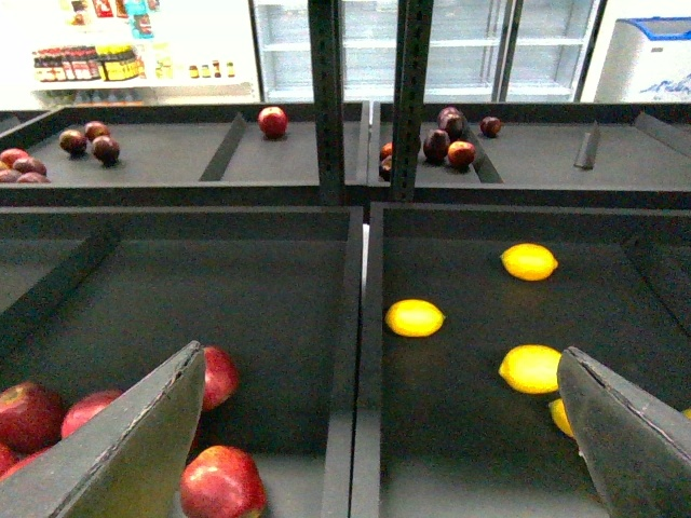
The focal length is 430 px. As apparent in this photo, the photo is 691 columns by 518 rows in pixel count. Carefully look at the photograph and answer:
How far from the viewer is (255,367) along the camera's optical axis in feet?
2.022

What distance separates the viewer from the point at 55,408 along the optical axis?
531 mm

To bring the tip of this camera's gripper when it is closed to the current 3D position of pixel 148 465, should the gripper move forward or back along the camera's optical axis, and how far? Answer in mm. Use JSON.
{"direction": "back", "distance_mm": 24}

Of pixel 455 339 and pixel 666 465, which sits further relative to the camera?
pixel 455 339

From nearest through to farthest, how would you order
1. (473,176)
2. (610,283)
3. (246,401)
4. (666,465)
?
(666,465) < (246,401) < (610,283) < (473,176)

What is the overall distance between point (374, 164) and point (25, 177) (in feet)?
2.944

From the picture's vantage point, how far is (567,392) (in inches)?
3.84

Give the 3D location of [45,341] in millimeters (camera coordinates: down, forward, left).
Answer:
(125, 687, 484)

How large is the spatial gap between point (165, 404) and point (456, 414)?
527mm

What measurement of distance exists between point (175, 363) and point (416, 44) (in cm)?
76.6

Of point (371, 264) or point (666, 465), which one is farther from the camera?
point (371, 264)

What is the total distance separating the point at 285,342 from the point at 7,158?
111.9 cm

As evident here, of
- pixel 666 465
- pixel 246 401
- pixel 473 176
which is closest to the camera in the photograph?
pixel 666 465

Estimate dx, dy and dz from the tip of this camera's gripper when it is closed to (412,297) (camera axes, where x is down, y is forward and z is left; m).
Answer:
(0.035, 0.647, -0.108)

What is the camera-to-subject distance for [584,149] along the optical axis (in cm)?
122.4

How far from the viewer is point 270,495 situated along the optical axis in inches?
17.70

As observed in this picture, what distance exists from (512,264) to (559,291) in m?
0.092

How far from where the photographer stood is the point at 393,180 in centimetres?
88.1

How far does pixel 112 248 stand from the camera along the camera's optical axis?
0.904m

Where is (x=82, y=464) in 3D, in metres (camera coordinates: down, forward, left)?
(0.030, 0.064, 0.039)

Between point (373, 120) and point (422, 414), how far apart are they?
1.133 meters

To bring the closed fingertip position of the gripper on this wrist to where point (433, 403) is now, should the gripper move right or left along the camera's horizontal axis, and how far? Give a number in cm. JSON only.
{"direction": "right", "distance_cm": 10.7}

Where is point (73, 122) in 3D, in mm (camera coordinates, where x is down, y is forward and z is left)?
(-549, 1648, 1053)

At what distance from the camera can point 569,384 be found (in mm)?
97

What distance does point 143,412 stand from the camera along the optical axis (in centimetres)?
7.5

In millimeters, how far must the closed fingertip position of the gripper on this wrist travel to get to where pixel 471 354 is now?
577

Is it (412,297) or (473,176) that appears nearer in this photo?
(412,297)
